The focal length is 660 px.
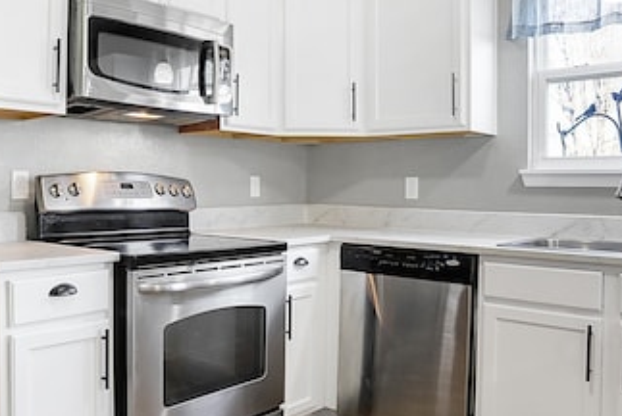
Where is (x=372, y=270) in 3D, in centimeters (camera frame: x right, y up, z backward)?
(25, -26, -286)

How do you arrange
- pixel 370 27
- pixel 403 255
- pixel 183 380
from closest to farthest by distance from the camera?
1. pixel 183 380
2. pixel 403 255
3. pixel 370 27

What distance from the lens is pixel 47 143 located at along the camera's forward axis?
2.58 metres

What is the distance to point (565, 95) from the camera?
3070mm

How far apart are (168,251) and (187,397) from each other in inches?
20.5

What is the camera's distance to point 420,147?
345 cm

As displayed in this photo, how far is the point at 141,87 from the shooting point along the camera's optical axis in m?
2.45

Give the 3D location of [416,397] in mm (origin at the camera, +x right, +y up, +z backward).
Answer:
(419, -765, -2751)

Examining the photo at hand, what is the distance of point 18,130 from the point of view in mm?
2476

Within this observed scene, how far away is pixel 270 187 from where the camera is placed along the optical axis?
12.1 ft

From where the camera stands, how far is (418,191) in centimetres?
344

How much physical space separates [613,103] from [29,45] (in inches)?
94.2

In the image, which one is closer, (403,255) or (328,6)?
(403,255)

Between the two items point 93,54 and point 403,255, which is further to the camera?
point 403,255

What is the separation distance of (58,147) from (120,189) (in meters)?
0.30

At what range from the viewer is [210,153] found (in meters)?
3.32

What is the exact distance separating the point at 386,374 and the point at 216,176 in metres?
1.28

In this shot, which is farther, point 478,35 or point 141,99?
point 478,35

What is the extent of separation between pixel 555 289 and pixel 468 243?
13.9 inches

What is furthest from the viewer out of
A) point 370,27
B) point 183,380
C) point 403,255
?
point 370,27

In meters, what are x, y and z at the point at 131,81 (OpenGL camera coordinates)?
(-0.67, 0.47, -2.42)

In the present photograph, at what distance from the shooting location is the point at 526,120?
3.11 metres

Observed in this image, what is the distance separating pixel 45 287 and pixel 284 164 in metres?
2.01
